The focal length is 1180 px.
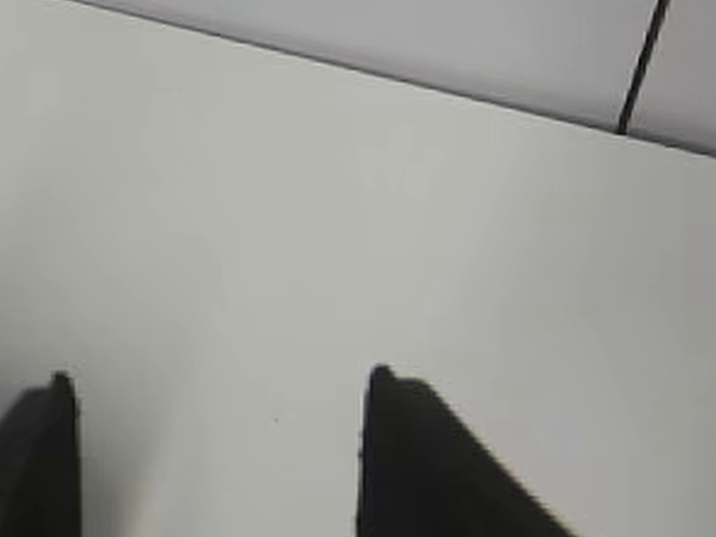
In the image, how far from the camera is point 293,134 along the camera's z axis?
1.811ft

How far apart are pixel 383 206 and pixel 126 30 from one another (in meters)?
0.16

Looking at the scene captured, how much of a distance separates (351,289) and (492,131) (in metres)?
0.10

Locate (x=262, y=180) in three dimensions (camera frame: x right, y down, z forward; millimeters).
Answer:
(-44, -41, 545)

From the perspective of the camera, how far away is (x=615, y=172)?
53.3cm

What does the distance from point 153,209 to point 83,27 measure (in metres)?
0.11

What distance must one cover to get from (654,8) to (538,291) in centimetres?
13.0

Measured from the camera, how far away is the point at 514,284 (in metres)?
0.52

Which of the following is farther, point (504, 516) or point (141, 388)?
point (141, 388)

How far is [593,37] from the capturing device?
479mm

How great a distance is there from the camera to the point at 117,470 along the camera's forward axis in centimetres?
50.3

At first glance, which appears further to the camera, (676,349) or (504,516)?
(676,349)

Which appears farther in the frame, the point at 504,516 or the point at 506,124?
the point at 506,124

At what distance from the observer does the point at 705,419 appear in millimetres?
495

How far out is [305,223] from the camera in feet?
1.76

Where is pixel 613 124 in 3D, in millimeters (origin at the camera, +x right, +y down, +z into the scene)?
(112, -64, 542)

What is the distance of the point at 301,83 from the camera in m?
0.56

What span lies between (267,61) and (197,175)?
0.219ft

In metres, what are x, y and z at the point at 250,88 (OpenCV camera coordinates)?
(-0.051, -0.086, 0.562)

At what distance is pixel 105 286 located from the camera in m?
0.53

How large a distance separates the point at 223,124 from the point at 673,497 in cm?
25.2
